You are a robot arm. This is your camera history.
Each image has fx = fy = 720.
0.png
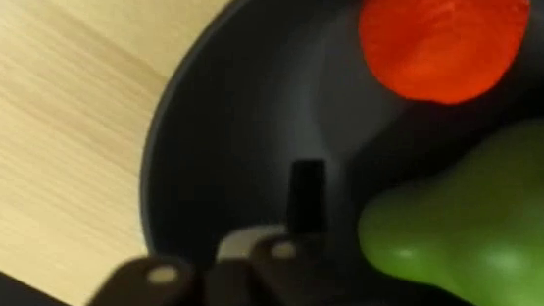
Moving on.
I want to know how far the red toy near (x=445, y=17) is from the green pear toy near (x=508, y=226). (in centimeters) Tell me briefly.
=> roughly 6.4 centimeters
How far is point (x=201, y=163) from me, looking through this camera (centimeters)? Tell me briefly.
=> It's about 20.8 centimeters away.
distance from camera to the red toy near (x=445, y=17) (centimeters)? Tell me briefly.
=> It's about 16.3 centimeters away.
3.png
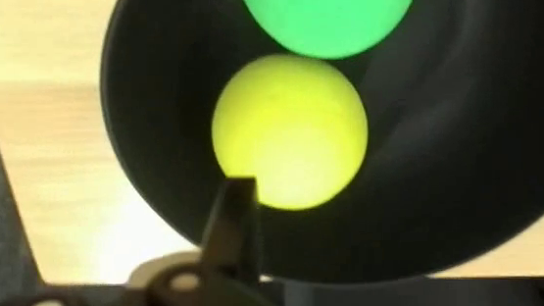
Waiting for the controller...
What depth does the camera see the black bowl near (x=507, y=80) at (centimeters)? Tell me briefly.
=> Approximately 27.0 centimeters.
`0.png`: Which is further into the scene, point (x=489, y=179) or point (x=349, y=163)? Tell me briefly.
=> Point (x=349, y=163), by depth.
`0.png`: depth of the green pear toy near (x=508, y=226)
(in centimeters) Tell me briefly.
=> It's roughly 19.1 centimeters from the lens.
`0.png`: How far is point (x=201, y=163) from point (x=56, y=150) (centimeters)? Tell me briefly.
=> About 8.0 centimeters, straight-line.
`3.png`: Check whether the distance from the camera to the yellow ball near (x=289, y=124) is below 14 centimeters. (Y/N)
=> N
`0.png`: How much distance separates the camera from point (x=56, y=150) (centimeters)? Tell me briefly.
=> Roughly 26.5 centimeters from the viewpoint.
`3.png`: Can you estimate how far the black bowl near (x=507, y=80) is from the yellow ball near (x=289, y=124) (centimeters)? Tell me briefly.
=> About 9.1 centimeters.
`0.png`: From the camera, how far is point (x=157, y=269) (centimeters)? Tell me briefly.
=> About 11.5 centimeters from the camera.
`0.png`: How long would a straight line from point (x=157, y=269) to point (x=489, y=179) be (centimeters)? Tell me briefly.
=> Somewhere around 11.7 centimeters.
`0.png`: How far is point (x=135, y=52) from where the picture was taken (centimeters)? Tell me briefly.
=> That's 23.8 centimeters.
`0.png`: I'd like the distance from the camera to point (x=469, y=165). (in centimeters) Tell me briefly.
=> It's roughly 21.0 centimeters from the lens.
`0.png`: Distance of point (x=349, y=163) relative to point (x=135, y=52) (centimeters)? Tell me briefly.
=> Close to 7.8 centimeters.
